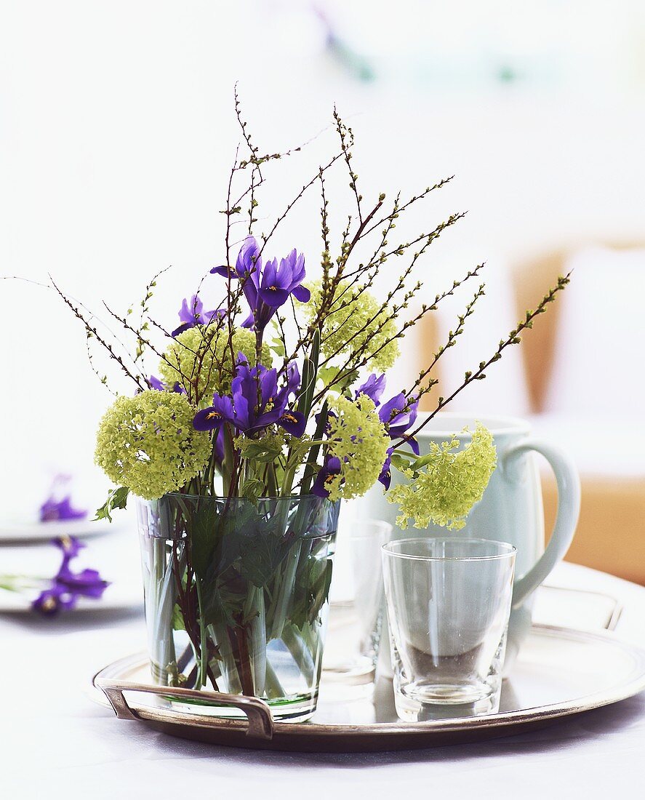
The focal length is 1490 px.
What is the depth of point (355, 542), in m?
0.949
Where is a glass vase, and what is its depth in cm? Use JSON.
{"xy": [238, 598], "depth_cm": 80.4}
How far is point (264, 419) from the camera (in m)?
0.788
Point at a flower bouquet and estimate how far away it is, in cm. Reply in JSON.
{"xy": [273, 433], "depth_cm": 80.2}
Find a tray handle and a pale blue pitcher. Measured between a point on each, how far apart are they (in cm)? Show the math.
Tray handle: pixel (238, 701), depth ≈ 79.0 cm
Pale blue pitcher: pixel (505, 505), depth ≈ 93.8 cm
Offset in the image plane ≈ 18.5 cm
Depth offset = 93.8 - 79.0 = 14.8 cm
Distance = sqrt(offset in the image plane^2 + depth offset^2) = sqrt(18.5^2 + 14.8^2) = 23.7 cm
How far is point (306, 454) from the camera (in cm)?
82.2
